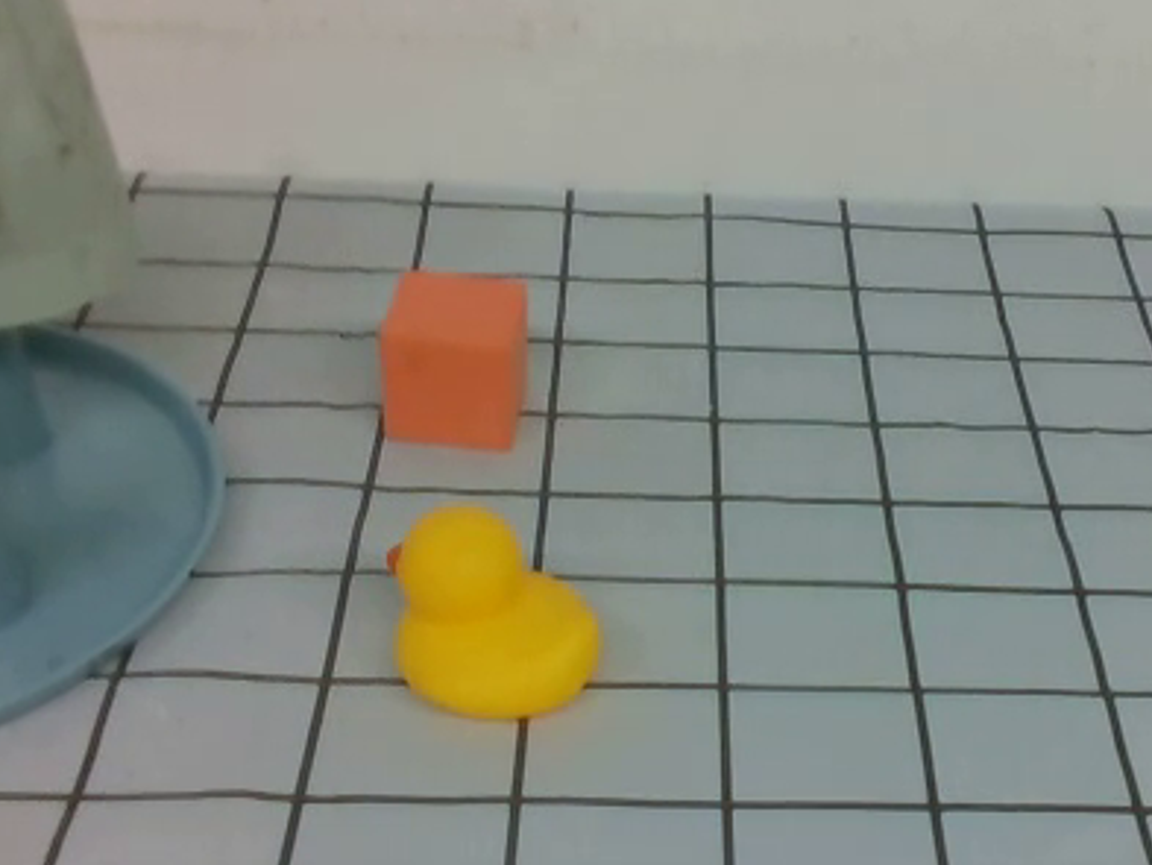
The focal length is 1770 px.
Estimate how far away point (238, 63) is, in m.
0.528
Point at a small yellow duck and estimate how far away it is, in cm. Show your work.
Position in the image: (496, 643)
Opposite edges: (399, 545), (558, 705)
Size in pixels = sqrt((558 - 399)^2 + (705 - 545)^2) = 226 px
True size: about 4.9 cm
Distance = focal length * true size / size in pixels = 1770 * 4.9 / 226 = 38.4 cm
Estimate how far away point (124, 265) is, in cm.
41.1
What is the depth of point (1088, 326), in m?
0.529
